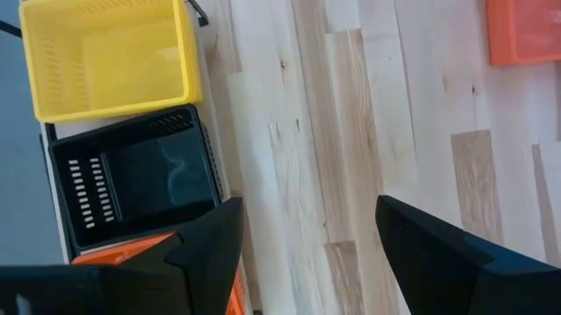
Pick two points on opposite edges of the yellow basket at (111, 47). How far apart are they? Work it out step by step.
Real size ≈ 15.9 cm
Opposite edges: (27, 63), (196, 43)
Apparent size = sqrt((196 - 27)^2 + (63 - 43)^2) = 170 px
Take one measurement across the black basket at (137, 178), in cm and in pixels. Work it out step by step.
Real size ≈ 15.7 cm
Opposite edges: (61, 197), (213, 158)
Apparent size = sqrt((213 - 61)^2 + (197 - 158)^2) = 157 px
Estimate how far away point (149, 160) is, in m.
0.336
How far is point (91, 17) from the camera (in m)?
0.292
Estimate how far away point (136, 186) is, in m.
0.337
